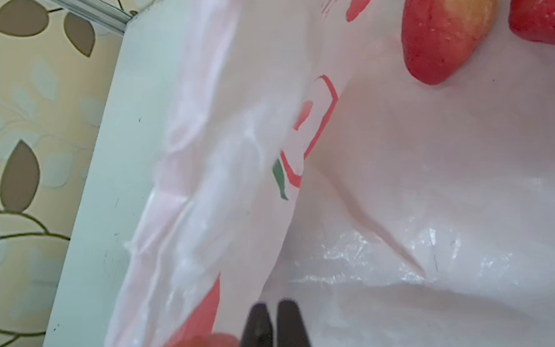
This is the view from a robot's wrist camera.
Measured from the camera, the closer of point x=467, y=69 and point x=27, y=314 is point x=467, y=69.
Measured from the camera, the closer of point x=56, y=147 and point x=531, y=130 is point x=531, y=130.
Measured from the camera, the closer of point x=123, y=80 and point x=151, y=98 is point x=151, y=98.
